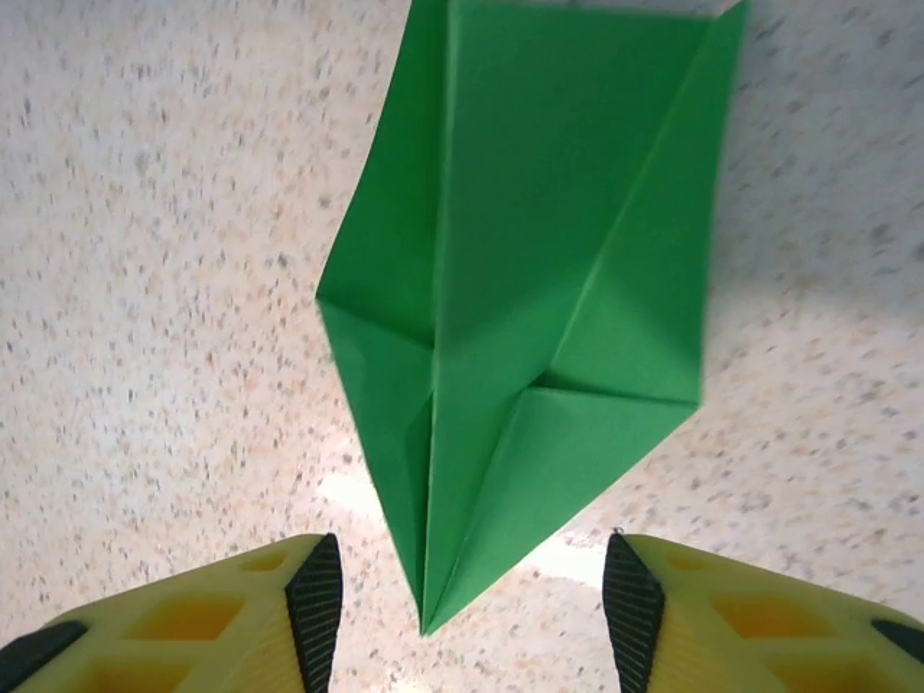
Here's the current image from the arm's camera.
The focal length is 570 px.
Where does the green paper plane near 534,289 sit, left or right, with respect to the gripper? right
How deep is the green paper plane near 534,289 relative to the fingertips, in the gripper's pointing direction in centimetres? No need to be exact. 8
Up or down relative to the camera picture to get the arm pointing at the green paper plane near 534,289? up
